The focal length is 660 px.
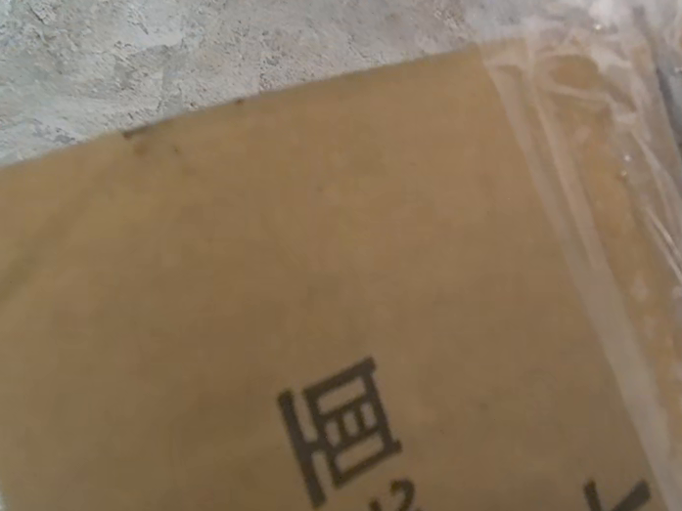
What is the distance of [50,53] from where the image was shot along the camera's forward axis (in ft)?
0.811

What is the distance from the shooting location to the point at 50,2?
25.0cm

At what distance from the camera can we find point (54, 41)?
9.77 inches

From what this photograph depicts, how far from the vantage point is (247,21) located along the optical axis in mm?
278

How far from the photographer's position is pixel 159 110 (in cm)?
25.8

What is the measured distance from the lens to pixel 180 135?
0.236ft
